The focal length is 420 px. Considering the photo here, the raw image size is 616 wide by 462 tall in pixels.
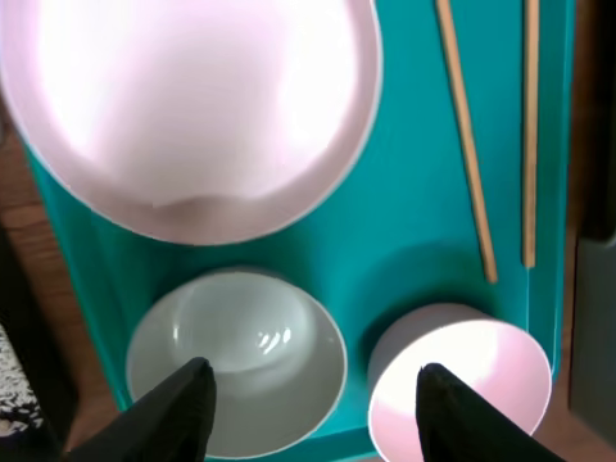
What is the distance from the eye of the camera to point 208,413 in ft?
0.304

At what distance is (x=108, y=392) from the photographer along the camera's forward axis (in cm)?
27.9

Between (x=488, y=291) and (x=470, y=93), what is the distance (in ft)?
0.442

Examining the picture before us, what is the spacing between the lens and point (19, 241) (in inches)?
9.64

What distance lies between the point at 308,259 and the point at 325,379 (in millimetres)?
74

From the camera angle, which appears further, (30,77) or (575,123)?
(575,123)

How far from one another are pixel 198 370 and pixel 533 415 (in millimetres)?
260

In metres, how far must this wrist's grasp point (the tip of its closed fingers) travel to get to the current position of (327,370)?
0.169

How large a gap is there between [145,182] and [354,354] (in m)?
0.177

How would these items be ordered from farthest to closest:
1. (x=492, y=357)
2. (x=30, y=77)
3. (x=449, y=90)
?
(x=492, y=357), (x=449, y=90), (x=30, y=77)

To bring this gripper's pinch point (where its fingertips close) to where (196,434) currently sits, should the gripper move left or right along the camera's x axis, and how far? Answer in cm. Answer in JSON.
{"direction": "left", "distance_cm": 2.4}

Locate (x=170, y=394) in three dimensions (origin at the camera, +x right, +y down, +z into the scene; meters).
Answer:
(-0.024, 0.029, 0.074)

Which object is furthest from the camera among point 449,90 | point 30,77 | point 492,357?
point 492,357

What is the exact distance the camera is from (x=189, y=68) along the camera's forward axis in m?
0.225

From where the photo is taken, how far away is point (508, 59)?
24.3 centimetres

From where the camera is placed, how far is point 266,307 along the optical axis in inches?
10.56

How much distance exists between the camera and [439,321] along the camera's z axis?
0.255 meters

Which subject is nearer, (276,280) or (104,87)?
(104,87)

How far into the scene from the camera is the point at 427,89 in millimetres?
243

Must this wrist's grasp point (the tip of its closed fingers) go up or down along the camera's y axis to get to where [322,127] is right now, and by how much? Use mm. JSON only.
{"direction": "up", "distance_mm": 93}

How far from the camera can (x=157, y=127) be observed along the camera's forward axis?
231mm

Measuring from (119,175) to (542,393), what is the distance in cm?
28.6

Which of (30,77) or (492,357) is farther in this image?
(492,357)

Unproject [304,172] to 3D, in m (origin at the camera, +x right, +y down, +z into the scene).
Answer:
(-0.002, -0.034, 0.244)

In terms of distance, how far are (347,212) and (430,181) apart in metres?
0.056

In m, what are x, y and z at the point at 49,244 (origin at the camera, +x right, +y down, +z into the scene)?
(-0.152, 0.008, 0.247)

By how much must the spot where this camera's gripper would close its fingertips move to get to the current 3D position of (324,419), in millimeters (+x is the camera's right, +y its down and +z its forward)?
(8, 78, 152)
